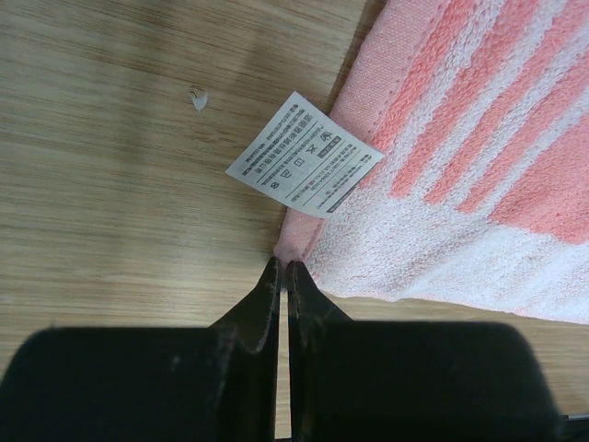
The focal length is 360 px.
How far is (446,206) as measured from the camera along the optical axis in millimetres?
146

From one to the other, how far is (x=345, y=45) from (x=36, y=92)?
84mm

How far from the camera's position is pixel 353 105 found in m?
0.11

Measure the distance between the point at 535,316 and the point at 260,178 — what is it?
20.2 cm

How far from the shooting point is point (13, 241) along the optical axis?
0.12 m

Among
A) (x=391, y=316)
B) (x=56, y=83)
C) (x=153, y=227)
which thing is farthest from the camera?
(x=391, y=316)

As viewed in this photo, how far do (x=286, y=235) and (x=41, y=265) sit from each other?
9.1cm

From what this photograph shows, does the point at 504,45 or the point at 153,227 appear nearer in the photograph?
the point at 504,45

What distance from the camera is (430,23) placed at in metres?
0.10

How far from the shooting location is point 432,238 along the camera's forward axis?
6.18 inches

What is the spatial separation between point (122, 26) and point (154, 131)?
0.03 m

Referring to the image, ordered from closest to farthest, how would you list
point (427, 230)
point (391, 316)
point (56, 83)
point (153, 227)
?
point (56, 83) → point (153, 227) → point (427, 230) → point (391, 316)

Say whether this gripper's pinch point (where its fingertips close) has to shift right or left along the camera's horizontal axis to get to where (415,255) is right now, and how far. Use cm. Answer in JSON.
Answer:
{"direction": "right", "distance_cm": 5.7}

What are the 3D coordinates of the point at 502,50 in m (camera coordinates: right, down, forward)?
(0.062, -0.052, 0.108)

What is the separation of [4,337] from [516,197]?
0.740 feet

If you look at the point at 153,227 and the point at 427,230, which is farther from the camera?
the point at 427,230

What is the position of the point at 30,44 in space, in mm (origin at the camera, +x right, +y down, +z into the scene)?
(-64, -43, 87)

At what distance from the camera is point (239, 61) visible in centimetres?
9.8

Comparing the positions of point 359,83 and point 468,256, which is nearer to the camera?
point 359,83

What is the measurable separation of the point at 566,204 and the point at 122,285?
19.4 cm

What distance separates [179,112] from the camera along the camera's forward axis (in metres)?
0.10

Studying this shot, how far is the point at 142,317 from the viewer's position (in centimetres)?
16.1

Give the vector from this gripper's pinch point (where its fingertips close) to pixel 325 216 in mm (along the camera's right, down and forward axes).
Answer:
(15, -21, -11)

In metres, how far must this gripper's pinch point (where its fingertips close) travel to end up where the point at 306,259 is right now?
0.009

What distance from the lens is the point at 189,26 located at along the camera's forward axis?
90 mm

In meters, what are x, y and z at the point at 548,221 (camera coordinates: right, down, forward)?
(0.116, -0.001, 0.164)

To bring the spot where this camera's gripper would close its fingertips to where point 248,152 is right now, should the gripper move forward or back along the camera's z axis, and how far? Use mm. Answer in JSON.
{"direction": "back", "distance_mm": 33}
